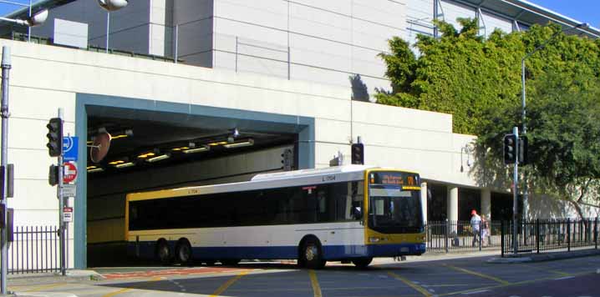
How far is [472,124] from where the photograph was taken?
4741 centimetres

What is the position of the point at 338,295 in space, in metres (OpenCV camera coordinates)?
(0.80, 3.05, 16.48)

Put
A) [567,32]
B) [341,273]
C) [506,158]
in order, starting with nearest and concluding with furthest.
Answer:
[341,273]
[506,158]
[567,32]

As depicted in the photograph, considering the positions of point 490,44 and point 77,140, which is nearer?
point 77,140

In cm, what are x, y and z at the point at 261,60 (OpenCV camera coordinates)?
(-195, -453, 4091)

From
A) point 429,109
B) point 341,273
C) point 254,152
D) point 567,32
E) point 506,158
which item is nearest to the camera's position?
point 341,273

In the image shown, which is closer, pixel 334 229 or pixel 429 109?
pixel 334 229

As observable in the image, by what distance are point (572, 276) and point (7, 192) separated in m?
14.3

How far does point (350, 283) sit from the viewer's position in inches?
773

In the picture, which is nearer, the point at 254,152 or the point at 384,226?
the point at 384,226

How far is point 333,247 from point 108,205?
108 ft

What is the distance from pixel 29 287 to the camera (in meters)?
21.4

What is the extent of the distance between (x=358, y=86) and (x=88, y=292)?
33135 millimetres

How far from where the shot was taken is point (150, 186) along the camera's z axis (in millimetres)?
49312

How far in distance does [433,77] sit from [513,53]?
8226mm

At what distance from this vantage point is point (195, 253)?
3019 centimetres

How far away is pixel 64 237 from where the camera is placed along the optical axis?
2436 cm

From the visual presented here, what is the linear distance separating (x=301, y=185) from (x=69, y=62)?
8774mm

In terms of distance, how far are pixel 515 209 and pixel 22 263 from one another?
17015mm

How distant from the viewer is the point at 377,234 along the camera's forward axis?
2405 centimetres

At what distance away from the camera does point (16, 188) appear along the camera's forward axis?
25.3 meters

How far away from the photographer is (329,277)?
21.7 m

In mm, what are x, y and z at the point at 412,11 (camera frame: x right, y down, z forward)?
(8031, -9822, 56938)
